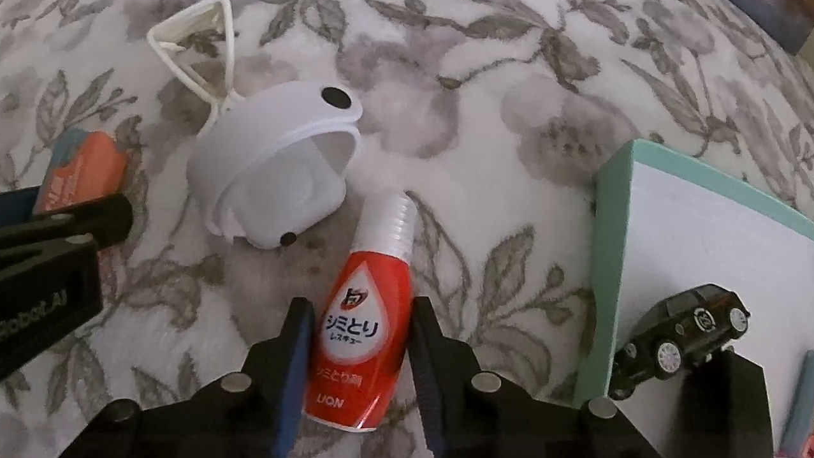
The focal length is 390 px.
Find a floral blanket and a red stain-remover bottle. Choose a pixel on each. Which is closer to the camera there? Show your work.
Floral blanket: pixel (505, 39), depth: about 16.8 cm
Red stain-remover bottle: pixel (360, 339), depth: about 10.4 cm
Compare the depths: 10.4 < 16.8
Closer: red stain-remover bottle
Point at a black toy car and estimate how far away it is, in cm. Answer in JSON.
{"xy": [672, 344], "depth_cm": 8.7}
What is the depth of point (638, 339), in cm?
9.4
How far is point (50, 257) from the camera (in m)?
0.065
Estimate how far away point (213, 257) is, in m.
0.137
